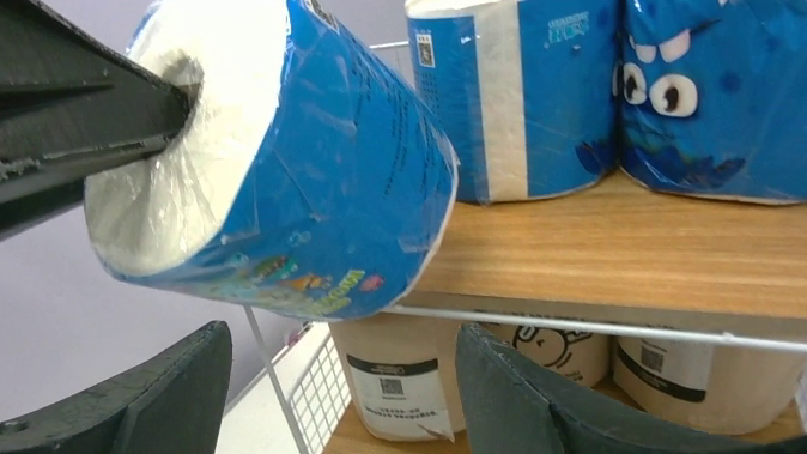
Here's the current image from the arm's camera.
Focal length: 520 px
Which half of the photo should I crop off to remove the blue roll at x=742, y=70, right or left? Right.
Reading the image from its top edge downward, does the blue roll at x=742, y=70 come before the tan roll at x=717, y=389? Yes.
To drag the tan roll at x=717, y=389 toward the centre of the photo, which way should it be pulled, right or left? Left.
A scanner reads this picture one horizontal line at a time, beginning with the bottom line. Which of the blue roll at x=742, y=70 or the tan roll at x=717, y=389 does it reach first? The tan roll.
